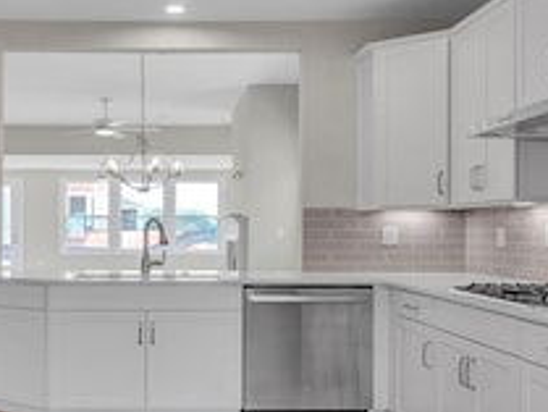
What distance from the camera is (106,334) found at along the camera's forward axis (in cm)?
393

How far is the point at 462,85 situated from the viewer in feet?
13.5

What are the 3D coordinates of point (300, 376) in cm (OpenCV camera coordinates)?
(12, 96, 410)

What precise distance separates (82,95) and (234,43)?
11.7ft

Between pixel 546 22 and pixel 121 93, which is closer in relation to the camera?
pixel 546 22

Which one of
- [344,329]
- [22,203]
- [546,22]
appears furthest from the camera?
[22,203]

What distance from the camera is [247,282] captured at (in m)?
4.06

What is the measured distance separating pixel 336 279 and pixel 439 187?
77 cm

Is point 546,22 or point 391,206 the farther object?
point 391,206

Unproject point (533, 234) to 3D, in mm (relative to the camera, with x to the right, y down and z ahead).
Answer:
(1339, 156, 4063)

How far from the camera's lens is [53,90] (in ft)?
24.3

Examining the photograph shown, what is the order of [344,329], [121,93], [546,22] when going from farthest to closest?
[121,93]
[344,329]
[546,22]

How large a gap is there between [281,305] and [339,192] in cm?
97

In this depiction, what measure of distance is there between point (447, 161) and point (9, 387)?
2.81 m

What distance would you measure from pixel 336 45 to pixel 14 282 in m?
2.50

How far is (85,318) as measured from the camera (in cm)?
391

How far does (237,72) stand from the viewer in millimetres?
6784

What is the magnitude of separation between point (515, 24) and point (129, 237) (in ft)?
31.1

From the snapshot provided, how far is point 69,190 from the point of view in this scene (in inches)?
480

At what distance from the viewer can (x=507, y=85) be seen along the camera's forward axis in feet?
11.8

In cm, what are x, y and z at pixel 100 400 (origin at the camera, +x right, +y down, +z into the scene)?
(-98, 108, 391)

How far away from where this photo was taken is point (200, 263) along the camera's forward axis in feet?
40.1
